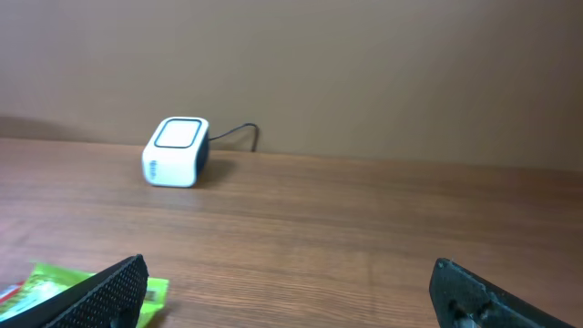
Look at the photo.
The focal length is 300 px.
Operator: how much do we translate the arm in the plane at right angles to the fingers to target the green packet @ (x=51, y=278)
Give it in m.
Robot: Left 0.232m, then down 0.149m.
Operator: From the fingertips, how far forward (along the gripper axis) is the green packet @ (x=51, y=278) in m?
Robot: Around 0.139m.
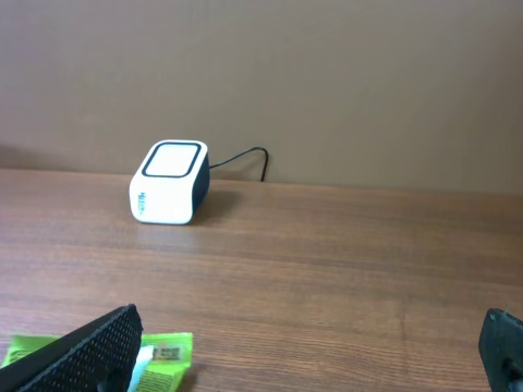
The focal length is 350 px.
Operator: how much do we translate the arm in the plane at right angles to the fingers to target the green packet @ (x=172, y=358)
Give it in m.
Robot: Left 0.114m, then down 0.171m.
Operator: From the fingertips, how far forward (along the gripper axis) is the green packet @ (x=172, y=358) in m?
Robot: Around 0.134m.
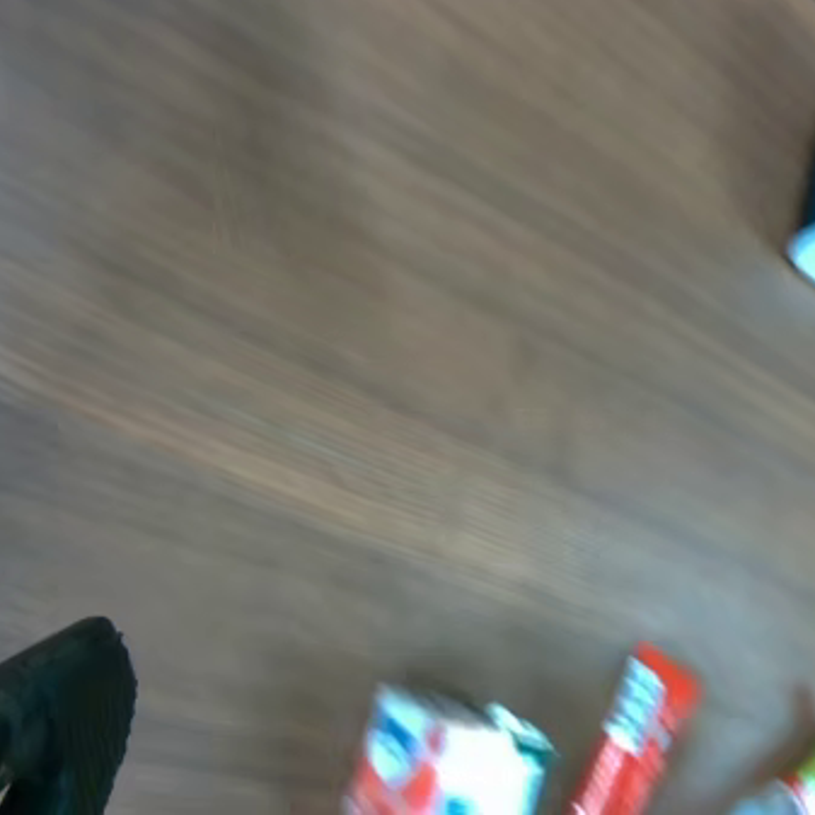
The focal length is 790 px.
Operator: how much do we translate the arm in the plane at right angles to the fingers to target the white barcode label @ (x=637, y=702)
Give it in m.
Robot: Right 0.049m, then down 0.199m.
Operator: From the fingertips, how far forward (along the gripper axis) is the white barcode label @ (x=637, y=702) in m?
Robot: Around 0.171m.
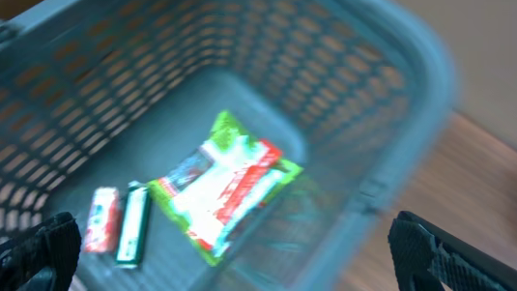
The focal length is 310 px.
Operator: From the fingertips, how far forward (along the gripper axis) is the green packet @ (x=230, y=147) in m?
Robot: Around 0.310m.
